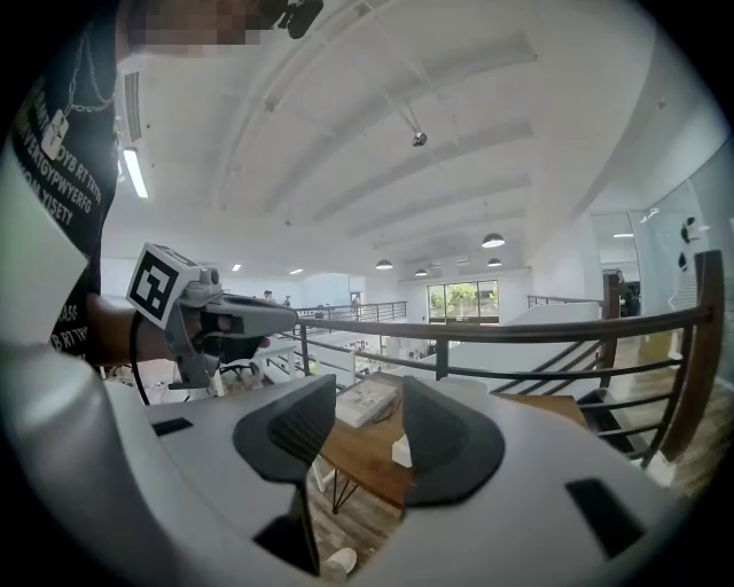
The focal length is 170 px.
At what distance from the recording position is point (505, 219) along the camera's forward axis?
4.247 meters

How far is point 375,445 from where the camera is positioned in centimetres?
43.7

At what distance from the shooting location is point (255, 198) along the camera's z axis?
3480 mm

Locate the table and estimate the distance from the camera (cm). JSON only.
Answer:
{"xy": [364, 451], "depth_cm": 41.2}

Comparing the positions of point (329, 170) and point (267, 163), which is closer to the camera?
point (267, 163)

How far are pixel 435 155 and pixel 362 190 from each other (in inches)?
71.79

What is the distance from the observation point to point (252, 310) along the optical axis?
0.167 metres

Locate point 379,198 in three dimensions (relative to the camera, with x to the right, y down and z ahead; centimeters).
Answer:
(28.4, -243.9, 420.2)

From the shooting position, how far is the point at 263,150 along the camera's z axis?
2.196m

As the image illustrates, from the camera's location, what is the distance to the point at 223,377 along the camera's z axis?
2204 mm

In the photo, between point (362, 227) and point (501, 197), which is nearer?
point (501, 197)

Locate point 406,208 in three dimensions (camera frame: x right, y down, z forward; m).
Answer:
(1.119, -2.451, 4.695)

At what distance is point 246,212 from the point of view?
3.884 metres

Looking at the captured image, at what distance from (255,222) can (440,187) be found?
17.096 feet

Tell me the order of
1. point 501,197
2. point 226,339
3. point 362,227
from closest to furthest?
point 226,339 < point 501,197 < point 362,227

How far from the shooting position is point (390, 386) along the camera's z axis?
30.00 inches

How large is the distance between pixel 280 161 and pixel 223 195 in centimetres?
167.1

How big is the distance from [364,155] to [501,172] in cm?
301.5
